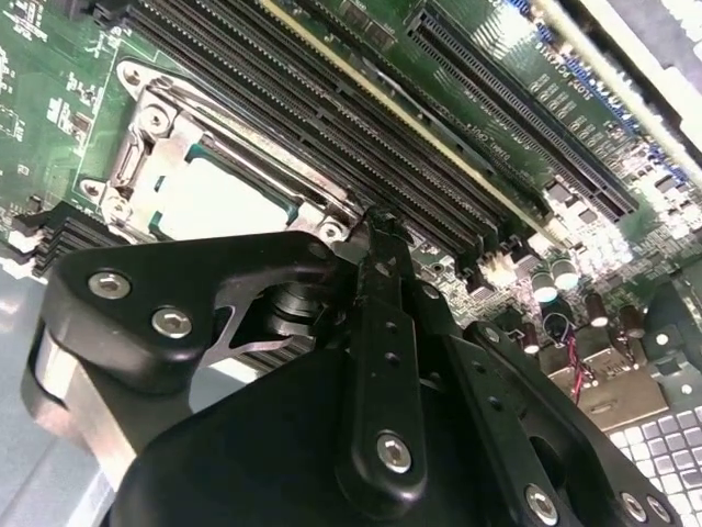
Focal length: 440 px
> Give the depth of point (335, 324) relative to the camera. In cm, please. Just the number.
10.8
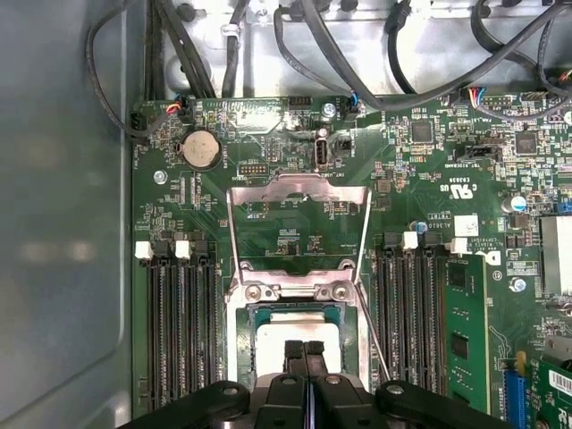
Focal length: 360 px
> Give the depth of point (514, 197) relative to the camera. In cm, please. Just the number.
18.5
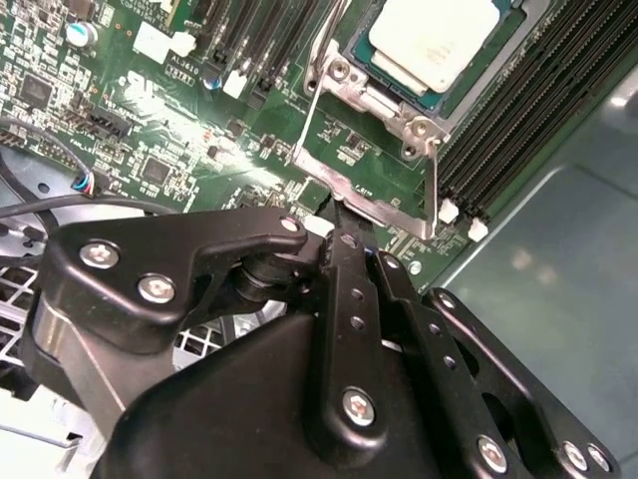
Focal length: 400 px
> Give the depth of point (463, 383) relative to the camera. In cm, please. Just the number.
8.0
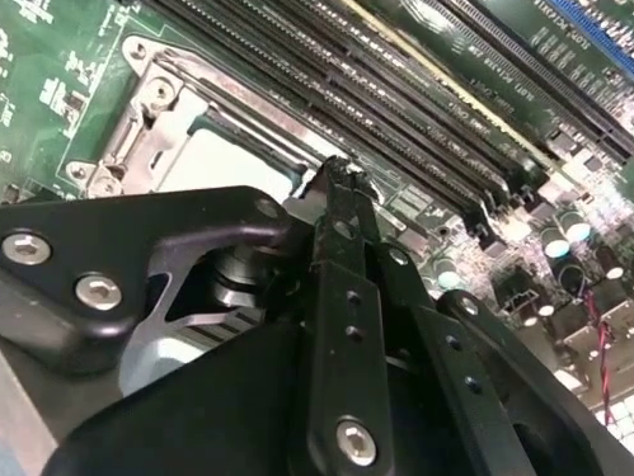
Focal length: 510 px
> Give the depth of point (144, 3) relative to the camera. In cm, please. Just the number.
14.3
